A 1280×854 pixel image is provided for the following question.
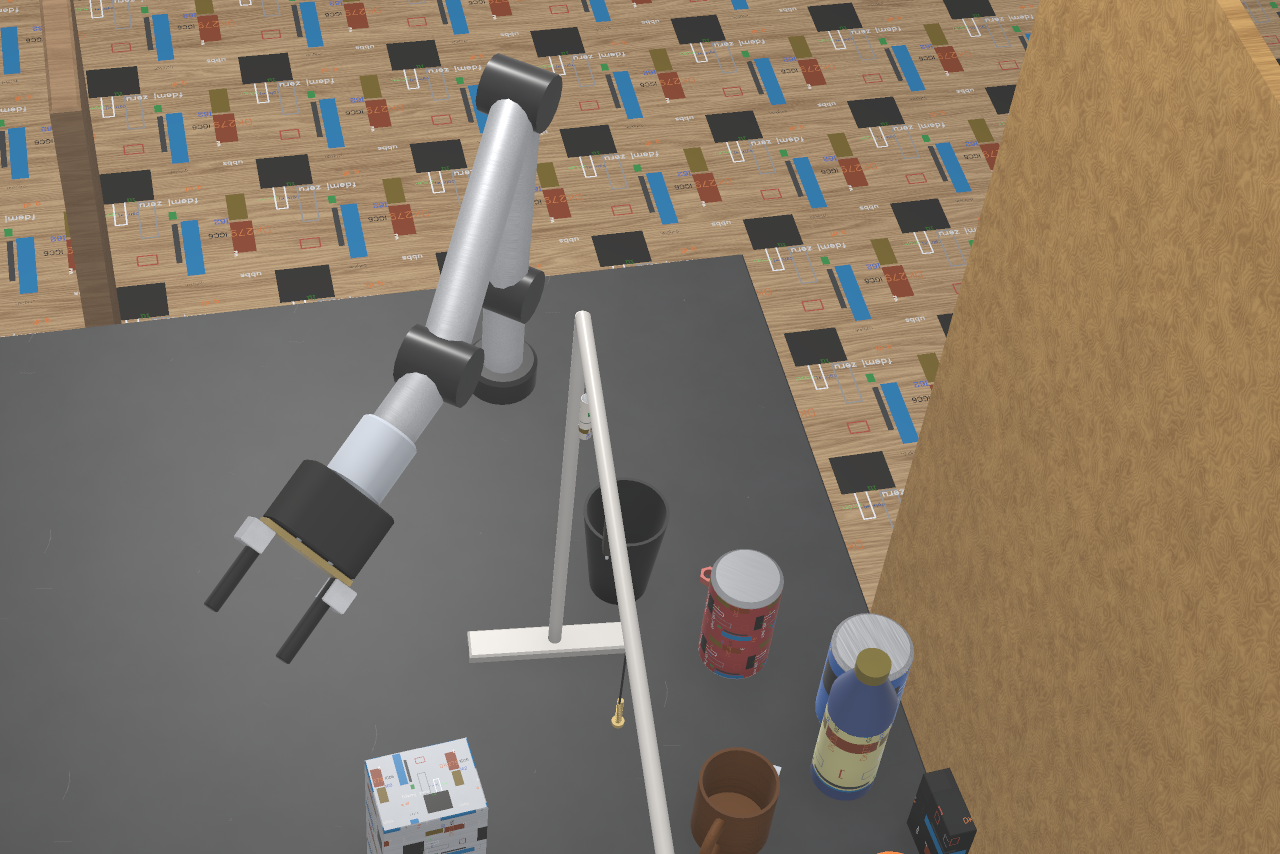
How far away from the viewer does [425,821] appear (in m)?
1.743

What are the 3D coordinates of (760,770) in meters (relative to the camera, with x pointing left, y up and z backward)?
(-0.105, -0.300, -1.926)

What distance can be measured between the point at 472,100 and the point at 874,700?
7.446ft

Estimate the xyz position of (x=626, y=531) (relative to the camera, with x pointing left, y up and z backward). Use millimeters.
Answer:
(13, -99, -2102)

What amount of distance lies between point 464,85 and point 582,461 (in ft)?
6.183

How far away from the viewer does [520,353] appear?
2.217 meters

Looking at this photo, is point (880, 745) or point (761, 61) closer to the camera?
point (880, 745)

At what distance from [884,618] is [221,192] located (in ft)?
6.790

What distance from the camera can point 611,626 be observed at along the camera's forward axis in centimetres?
206.6

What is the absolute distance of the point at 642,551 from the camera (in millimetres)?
2019

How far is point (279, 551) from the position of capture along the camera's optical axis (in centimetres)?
210.5

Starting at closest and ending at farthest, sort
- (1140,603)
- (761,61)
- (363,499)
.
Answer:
1. (363,499)
2. (1140,603)
3. (761,61)

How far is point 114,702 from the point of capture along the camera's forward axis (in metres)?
1.984

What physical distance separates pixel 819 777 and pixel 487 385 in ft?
1.752

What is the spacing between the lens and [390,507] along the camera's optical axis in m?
2.149

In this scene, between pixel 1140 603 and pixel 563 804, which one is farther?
pixel 1140 603

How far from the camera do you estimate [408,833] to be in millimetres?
1748
